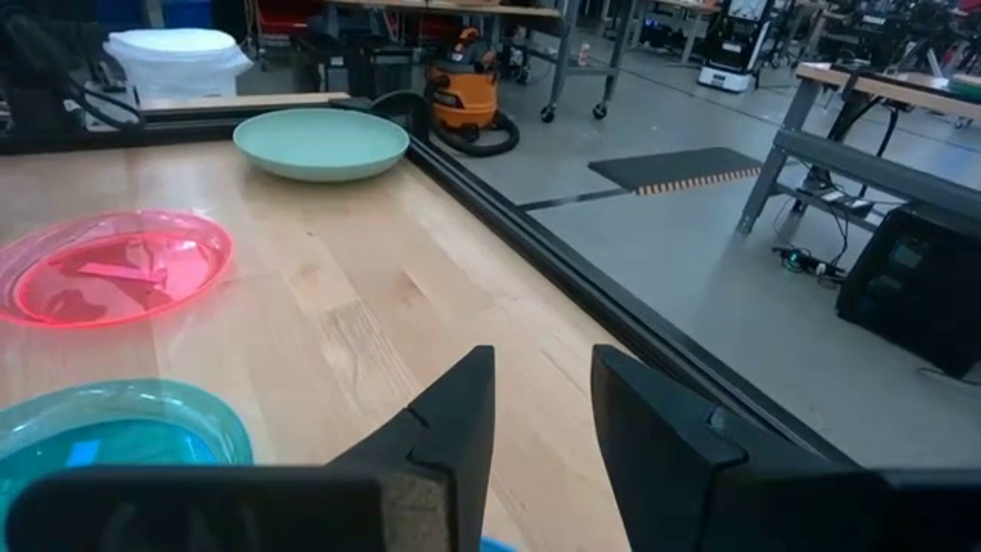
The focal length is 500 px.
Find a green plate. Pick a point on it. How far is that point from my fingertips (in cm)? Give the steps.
Where the fingertips would meet: pixel (540, 366), depth ≈ 10.9 cm
Green plate: pixel (325, 144), depth ≈ 62.3 cm
Forward = object depth − fingertip depth = 62.3 − 10.9 = 51.4 cm
Right of the fingertips ≈ -21.9 cm
Down from the fingertips ≈ -19.0 cm
Straight-line distance = √(forward² + right² + down²) = √(51.4² + (-21.9)² + (-19.0)²) = 59.0 cm
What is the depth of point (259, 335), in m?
0.345
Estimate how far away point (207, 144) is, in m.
0.596
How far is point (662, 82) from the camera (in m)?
5.297
